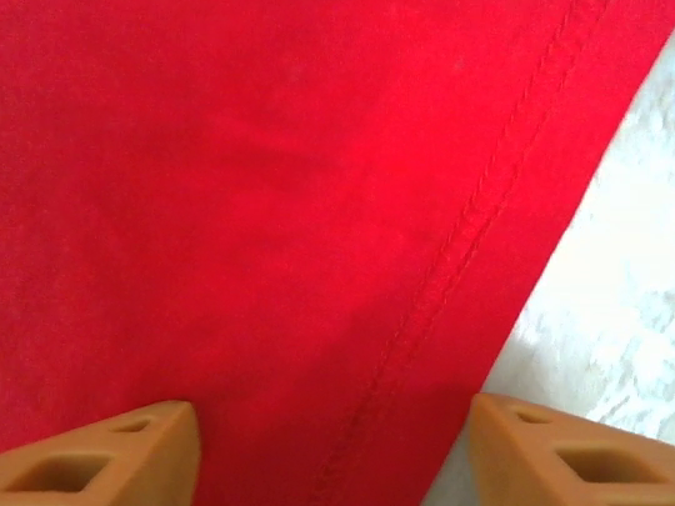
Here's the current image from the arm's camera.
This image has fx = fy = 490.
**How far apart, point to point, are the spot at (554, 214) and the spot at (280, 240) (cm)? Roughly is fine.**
The distance is about 5 centimetres.

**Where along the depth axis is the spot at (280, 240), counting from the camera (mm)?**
Estimated at 96 millimetres.

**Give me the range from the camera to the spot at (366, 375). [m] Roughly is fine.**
It's roughly 0.10 metres from the lens.

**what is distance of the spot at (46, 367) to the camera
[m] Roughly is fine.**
It's roughly 0.10 metres from the lens.

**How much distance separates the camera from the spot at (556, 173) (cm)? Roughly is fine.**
About 9 centimetres from the camera.

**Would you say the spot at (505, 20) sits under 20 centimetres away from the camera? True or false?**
true

